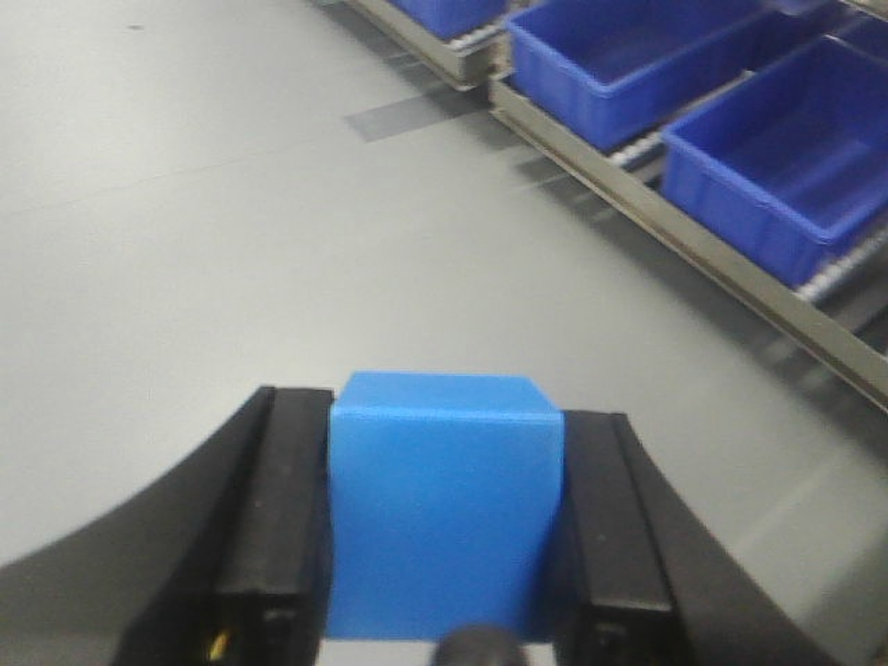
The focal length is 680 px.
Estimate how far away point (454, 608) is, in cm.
11.6
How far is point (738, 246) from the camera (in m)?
1.248
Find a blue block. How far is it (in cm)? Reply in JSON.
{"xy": [444, 533], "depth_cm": 11.2}
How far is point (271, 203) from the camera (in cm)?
160.9
